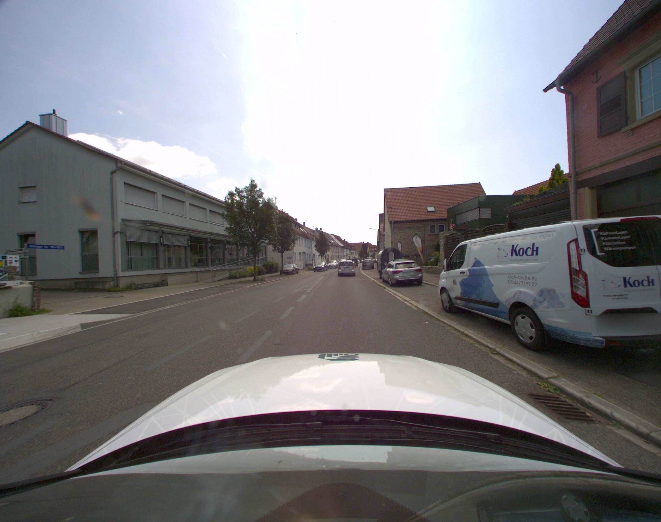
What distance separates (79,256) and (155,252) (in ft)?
13.0

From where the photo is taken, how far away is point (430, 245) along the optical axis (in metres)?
35.2

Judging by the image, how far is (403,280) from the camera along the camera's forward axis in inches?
520

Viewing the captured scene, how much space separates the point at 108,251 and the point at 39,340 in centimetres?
1218

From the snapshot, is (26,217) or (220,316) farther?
(26,217)

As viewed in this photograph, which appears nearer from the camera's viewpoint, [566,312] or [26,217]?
[566,312]

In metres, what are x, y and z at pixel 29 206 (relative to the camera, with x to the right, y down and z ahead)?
(-19.94, -3.42, 16.16)

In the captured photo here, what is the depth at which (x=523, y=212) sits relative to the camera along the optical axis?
434 inches

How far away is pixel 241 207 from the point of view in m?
21.1

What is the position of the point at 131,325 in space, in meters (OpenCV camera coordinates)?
(-5.79, 1.84, 7.02)

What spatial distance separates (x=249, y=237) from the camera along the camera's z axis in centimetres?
2213

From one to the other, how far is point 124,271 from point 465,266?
1926 centimetres

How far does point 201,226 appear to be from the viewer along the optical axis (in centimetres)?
2345

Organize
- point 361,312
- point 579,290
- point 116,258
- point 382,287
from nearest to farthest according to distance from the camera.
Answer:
1. point 579,290
2. point 361,312
3. point 382,287
4. point 116,258

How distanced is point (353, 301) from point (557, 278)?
6.17 meters

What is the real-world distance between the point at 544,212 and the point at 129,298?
1951 cm

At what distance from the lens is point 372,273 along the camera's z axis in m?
25.0

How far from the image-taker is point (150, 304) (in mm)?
10723

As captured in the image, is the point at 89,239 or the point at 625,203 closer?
the point at 625,203

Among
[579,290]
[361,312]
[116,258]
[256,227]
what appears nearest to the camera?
[579,290]

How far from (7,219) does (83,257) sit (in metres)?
6.13

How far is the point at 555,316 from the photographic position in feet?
11.5

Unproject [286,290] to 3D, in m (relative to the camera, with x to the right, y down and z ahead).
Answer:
(-2.62, 1.66, 13.26)
